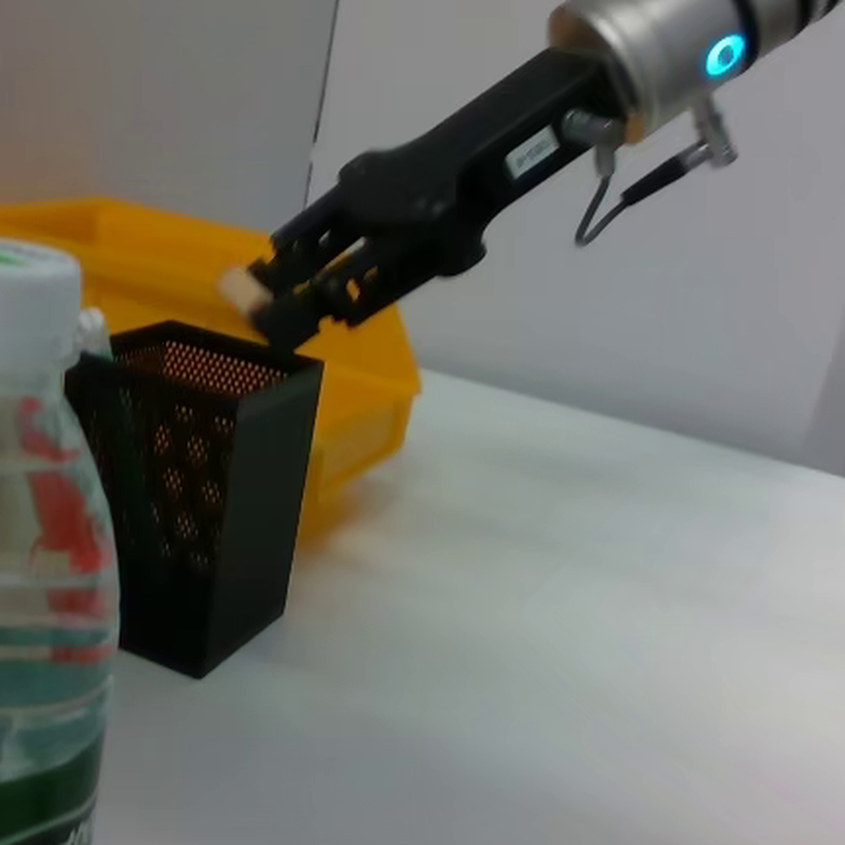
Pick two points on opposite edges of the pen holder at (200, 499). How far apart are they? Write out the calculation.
Physical size ≈ 13.3 cm
Edge pixels: (150, 659), (202, 328)
Size in pixels = √((202 - 150)² + (659 - 328)²) = 335 px
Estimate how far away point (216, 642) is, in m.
0.437
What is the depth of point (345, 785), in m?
0.386
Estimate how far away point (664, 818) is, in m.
0.394
